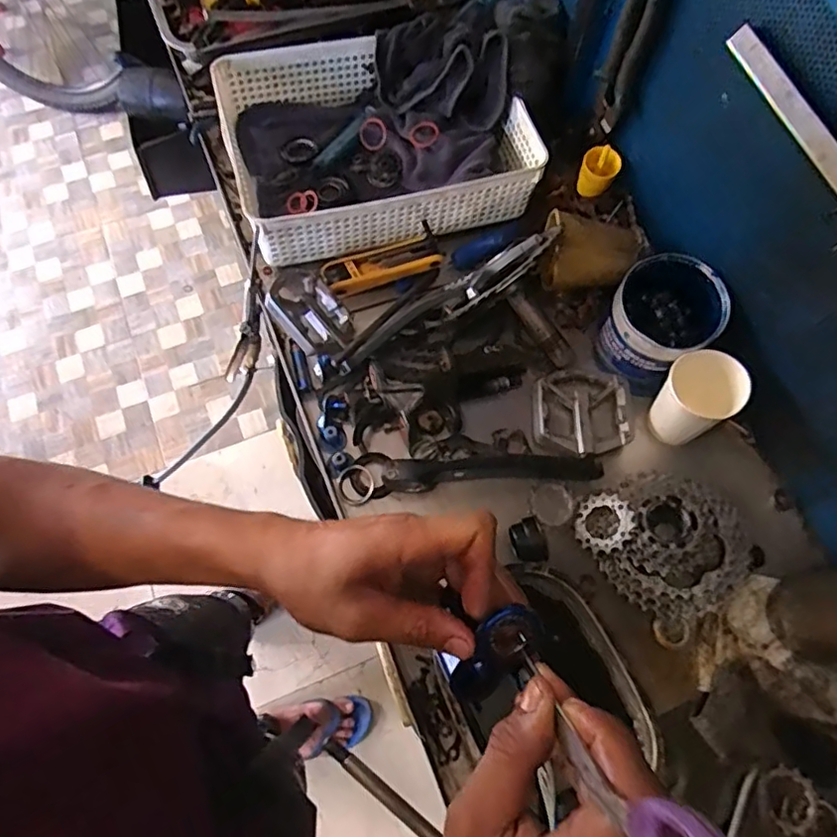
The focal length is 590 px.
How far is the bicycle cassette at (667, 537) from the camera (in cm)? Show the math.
Opposite edges: (622, 481), (717, 604)
Physical size ≈ 14.6 cm
Size in pixels = sqrt((717 - 622)^2 + (604 - 481)^2) = 155 px
Depth = focal length * physical size / size in pixels = 590 * 14.6 / 155 = 55.6 cm
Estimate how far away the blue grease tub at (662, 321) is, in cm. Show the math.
Opposite edges: (695, 258), (634, 384)
Physical size ≈ 14.2 cm
Size in pixels = sqrt((695 - 634)^2 + (384 - 258)^2) = 140 px
Depth = focal length * physical size / size in pixels = 590 * 14.2 / 140 = 59.8 cm
